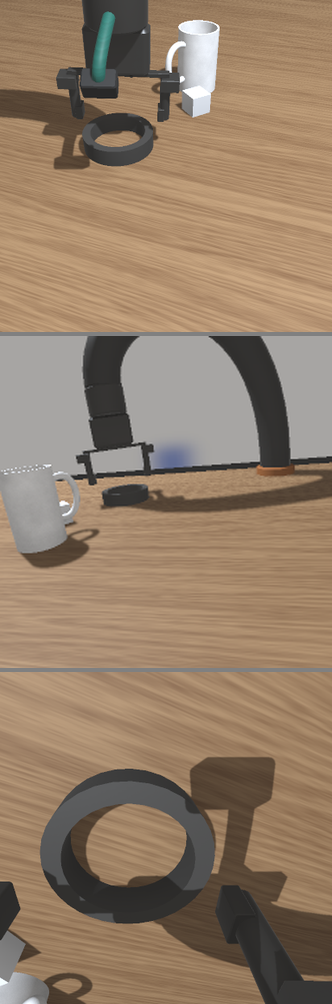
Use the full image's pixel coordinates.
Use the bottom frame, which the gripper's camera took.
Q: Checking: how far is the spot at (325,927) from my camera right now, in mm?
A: Estimated at 219 mm.
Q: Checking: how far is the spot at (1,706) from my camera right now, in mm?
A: Estimated at 101 mm.
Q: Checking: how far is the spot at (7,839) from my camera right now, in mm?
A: Estimated at 135 mm.
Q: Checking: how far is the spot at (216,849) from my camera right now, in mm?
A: Estimated at 160 mm.
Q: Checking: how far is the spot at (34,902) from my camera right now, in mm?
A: Estimated at 163 mm.
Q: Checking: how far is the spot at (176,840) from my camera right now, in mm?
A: Estimated at 152 mm.
